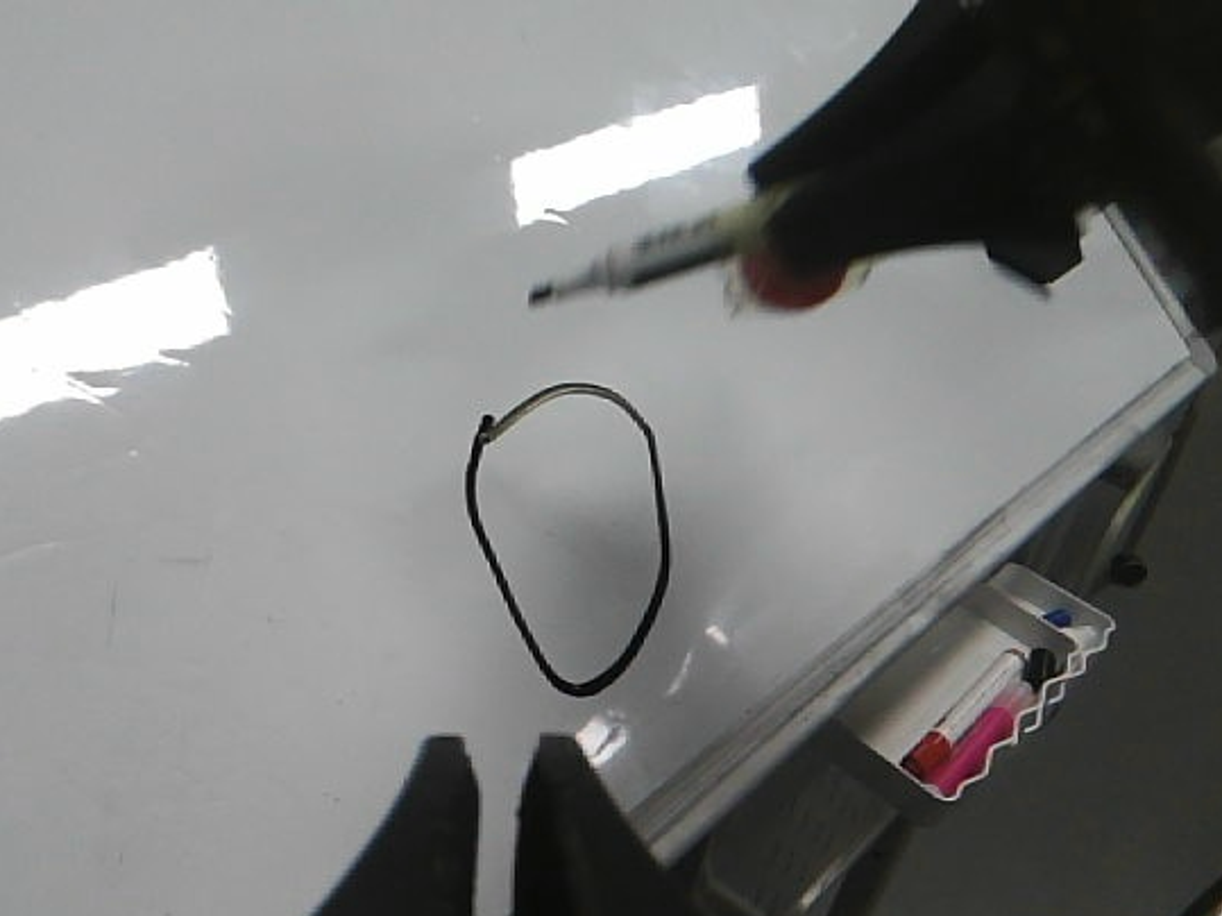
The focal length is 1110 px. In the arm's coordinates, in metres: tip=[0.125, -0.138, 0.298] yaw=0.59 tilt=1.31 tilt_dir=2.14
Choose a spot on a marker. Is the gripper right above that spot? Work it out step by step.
Marker: at (649, 248)
Spot straight below the gripper: (500, 817)
Offset right in the picture ≈ 0.044 m
Offset up in the picture ≈ 0.217 m
Picture right, in the arm's axes = (cos(yaw), sin(yaw)) = (cos(0.59), sin(0.59)) = (0.831, 0.556)
Picture up, in the arm's axes = (-sin(yaw), cos(yaw)) = (-0.556, 0.831)
Move = offset right * picture right + offset up * picture up = 0.044 * (0.831, 0.556) + 0.217 * (-0.556, 0.831) = (-0.084, 0.205) m
Goal = tip + move = (0.125, -0.138) + (-0.084, 0.205) = (0.041, 0.067) m
Distance to move = sqrt((-0.084)^2 + 0.205^2) = 0.222 m
Lined up (within 0.02 m)? 0.222 >= 0.02, so no
